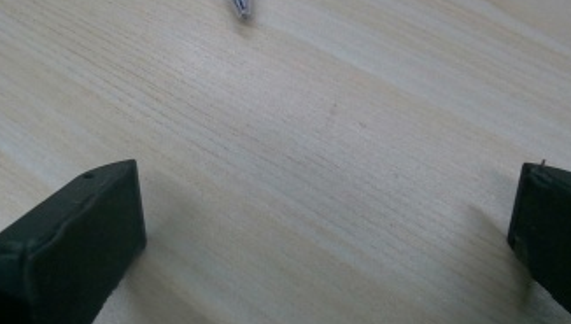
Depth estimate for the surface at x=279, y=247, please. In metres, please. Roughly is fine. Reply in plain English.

Along the camera's viewing axis, the surface at x=279, y=247 is 0.10 m out.

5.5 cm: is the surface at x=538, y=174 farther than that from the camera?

Yes.

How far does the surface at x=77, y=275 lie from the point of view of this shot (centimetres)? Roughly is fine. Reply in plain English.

From the lens, the surface at x=77, y=275 is about 6 cm away.

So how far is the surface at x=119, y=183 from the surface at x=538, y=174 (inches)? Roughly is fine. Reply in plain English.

The distance of the surface at x=119, y=183 from the surface at x=538, y=174 is about 3 in.

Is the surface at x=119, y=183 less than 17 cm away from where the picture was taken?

Yes.

